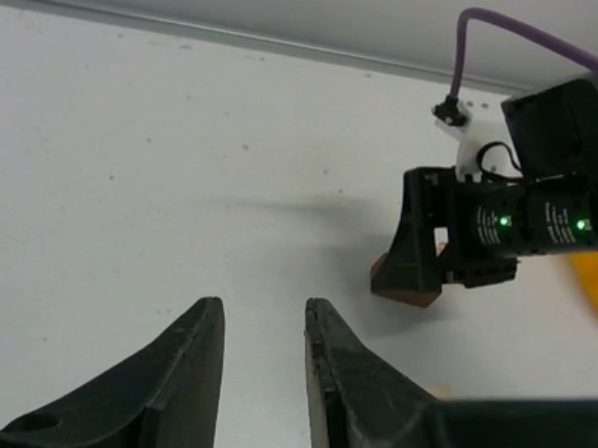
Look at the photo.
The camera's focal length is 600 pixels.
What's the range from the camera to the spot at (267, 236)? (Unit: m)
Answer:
0.55
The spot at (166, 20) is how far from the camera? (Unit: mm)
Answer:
688
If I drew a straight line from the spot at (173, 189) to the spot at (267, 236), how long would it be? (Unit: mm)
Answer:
96
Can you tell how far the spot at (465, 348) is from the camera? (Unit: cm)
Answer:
56
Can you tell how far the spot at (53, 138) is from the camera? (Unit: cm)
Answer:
53
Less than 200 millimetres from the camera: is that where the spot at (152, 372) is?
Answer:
yes
